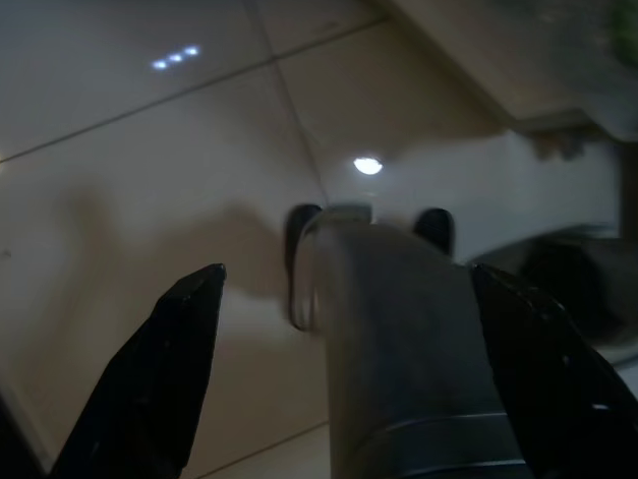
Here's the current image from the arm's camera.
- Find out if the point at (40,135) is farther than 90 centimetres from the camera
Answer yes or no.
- no
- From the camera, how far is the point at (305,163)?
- The camera is separated from the point at (305,163) by 63 centimetres.
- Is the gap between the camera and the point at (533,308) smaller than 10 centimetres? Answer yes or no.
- yes
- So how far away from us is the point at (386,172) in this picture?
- The camera is separated from the point at (386,172) by 64 centimetres.
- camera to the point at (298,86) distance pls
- The point at (298,86) has a depth from the camera of 62 centimetres.
